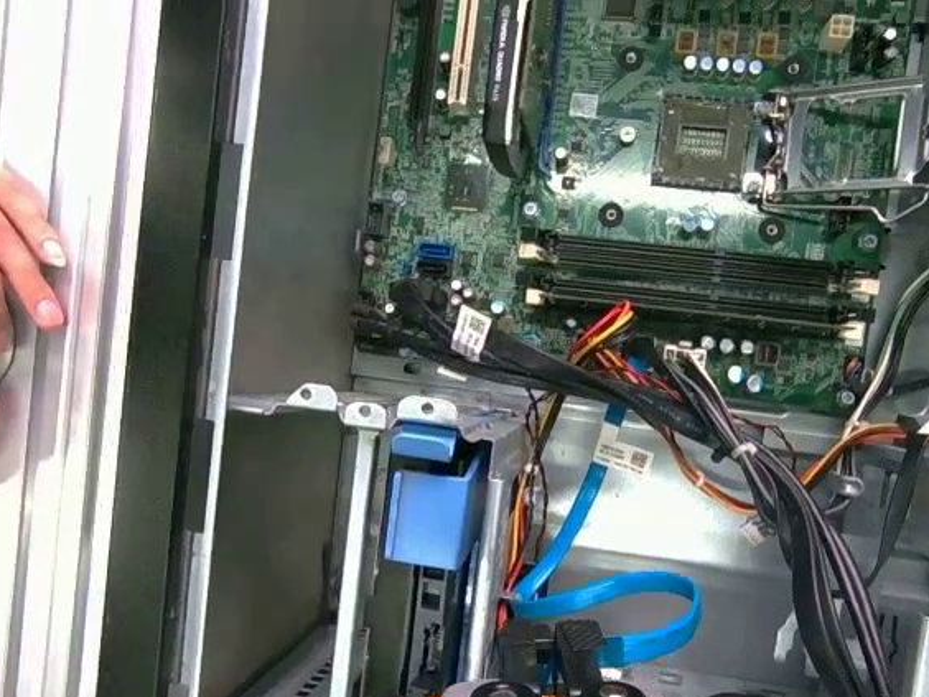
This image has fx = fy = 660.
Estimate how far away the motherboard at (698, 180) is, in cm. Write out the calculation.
True span ≈ 24.3 cm
Edge pixels: (379, 131), (888, 210)
Span in the image = √((888 − 379)² + (210 − 131)²) = 515 px
Distance from the camera = focal length × true span ÷ span in the image = 660 × 24.3 ÷ 515 = 31.1 cm
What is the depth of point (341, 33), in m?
0.267
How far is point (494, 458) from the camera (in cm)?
19.5
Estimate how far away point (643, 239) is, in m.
0.312
